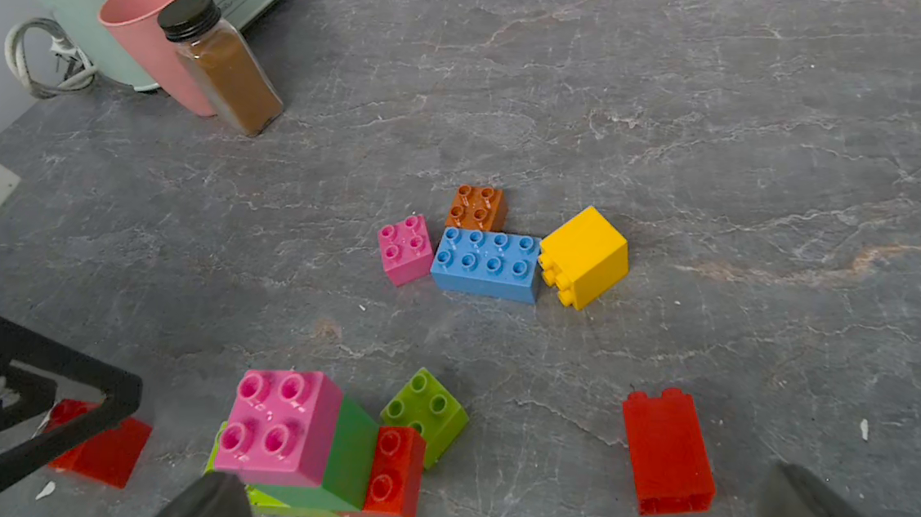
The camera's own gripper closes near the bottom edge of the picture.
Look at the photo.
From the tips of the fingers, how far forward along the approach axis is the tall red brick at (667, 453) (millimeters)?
100 mm
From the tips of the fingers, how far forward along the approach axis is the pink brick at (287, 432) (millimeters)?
65 mm
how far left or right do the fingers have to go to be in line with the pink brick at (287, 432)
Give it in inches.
Left: 2.9 in
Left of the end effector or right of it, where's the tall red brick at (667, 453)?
Right
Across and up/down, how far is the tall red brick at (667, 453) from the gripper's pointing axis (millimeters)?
Right: 69 mm, down: 114 mm
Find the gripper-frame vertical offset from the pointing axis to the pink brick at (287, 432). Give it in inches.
Down: 2.5 in
